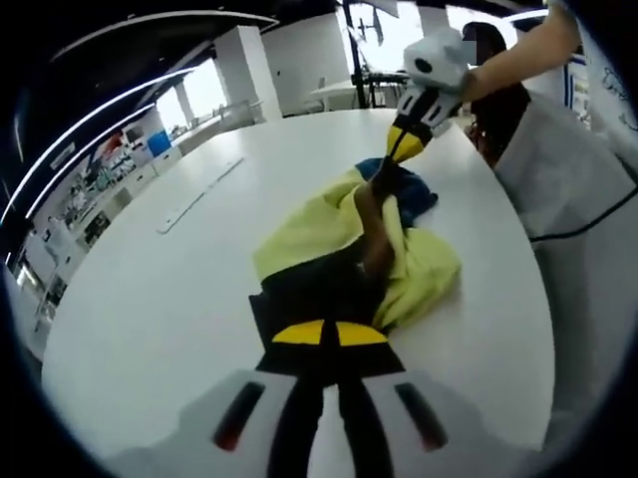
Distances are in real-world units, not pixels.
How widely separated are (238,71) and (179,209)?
169.02 inches

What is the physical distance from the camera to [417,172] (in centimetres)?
30.6

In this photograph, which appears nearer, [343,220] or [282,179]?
[343,220]

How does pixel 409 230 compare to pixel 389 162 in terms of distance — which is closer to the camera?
pixel 409 230

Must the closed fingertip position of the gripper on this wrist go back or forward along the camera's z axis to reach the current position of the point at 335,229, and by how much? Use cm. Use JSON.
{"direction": "forward", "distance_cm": 4.4}

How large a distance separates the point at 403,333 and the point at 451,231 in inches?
5.13

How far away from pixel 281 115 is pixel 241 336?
5.035m

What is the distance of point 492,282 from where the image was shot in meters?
0.151

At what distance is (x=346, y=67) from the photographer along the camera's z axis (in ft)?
11.438

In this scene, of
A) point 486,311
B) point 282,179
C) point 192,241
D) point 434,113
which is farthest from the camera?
point 282,179

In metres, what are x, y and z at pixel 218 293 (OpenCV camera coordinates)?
(-0.119, 0.064, 0.203)

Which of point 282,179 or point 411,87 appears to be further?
point 282,179

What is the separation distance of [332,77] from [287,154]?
4637 millimetres

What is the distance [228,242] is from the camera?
262mm

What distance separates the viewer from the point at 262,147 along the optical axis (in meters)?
0.547

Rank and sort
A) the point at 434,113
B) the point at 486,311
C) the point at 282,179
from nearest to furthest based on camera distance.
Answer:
1. the point at 486,311
2. the point at 434,113
3. the point at 282,179

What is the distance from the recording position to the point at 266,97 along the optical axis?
3.526 m

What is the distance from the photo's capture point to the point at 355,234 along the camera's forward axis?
161mm

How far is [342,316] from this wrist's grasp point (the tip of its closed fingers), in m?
0.014

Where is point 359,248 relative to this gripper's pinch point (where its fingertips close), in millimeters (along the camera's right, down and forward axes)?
(25, -41, 22)

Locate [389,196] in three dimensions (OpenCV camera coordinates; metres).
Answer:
(0.060, -0.037, 0.195)

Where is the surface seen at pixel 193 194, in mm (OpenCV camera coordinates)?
(-312, -94, 414)

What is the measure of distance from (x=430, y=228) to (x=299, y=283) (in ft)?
0.534

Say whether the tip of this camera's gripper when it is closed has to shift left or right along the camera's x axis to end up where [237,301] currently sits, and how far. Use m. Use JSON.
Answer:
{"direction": "left", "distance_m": 0.088}

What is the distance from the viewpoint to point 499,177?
0.271 m

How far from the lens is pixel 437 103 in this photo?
20.3 cm

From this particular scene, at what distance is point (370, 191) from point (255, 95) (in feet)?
14.273
